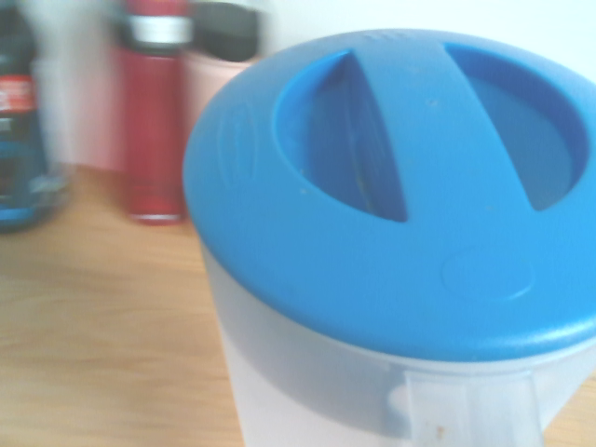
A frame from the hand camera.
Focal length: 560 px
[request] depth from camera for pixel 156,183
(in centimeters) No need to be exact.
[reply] 61 cm.
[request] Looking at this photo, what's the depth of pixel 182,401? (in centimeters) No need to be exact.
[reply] 48 cm.
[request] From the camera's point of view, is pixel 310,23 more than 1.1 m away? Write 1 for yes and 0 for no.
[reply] 0
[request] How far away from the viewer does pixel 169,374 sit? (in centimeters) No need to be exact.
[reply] 50 cm.
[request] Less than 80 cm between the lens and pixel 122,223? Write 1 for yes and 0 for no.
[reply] 1
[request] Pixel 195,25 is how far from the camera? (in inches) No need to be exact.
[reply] 20 in.
